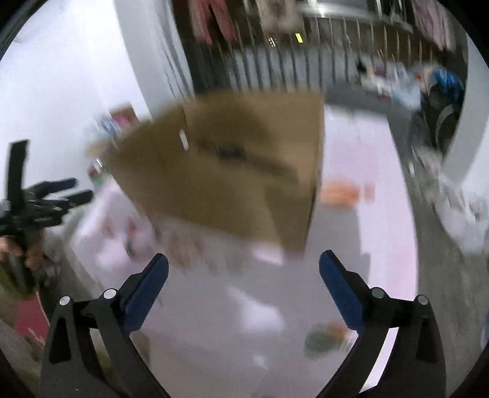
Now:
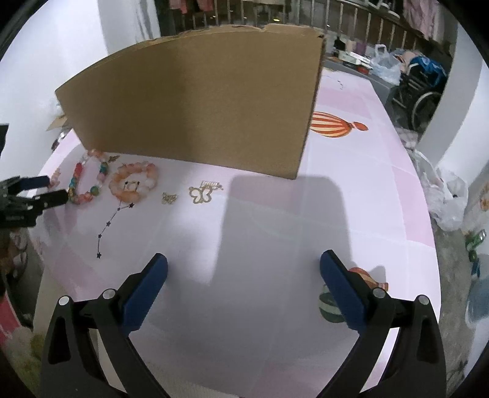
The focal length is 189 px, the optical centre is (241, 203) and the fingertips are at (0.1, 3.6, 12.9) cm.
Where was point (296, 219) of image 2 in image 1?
[300, 282]
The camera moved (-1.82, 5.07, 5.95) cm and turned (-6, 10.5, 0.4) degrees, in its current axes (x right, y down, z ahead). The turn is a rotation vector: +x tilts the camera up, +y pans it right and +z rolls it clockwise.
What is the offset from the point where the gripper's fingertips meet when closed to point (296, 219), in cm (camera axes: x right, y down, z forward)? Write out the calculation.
In image 1: (300, 282)
Lens distortion: too large to triangulate
Depth ≈ 13.7 cm
Right of the camera = (x - centre x) * depth / focal length = (296 - 241) * 13.7 / 189 = 4.0 cm
Down from the camera = (y - centre y) * depth / focal length = (219 - 203) * 13.7 / 189 = 1.2 cm
From the fingertips = (right, down, depth) - fingertips = (4.0, 1.2, 13.7) - (0.1, 3.6, 12.9) = (3.9, -2.4, 0.8) cm
Between the fingers? no
